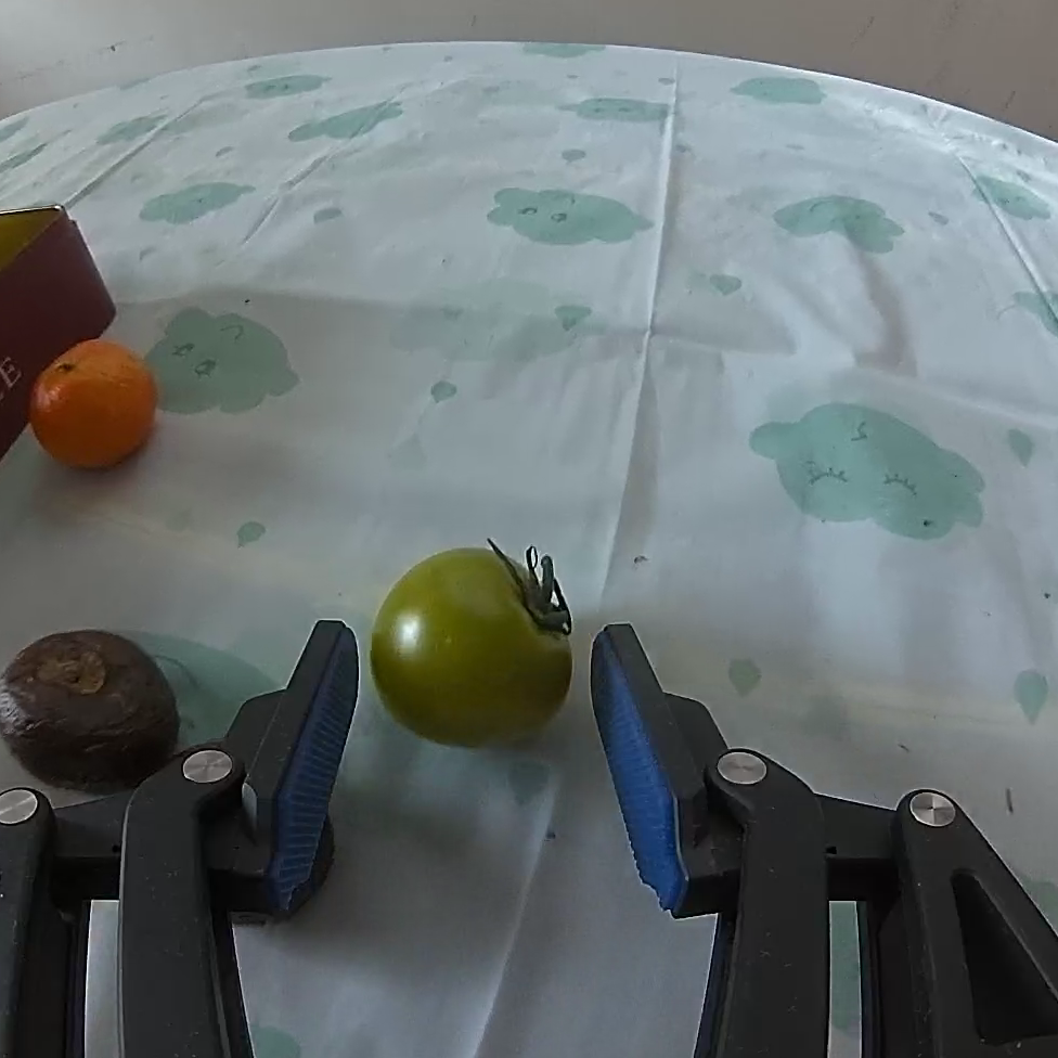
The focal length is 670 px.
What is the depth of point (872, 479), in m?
0.156
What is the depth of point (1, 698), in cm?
10.6
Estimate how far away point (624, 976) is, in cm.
9.2
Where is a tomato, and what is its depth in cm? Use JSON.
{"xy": [469, 639], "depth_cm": 9.9}
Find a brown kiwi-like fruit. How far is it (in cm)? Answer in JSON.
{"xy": [85, 707], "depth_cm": 10.8}
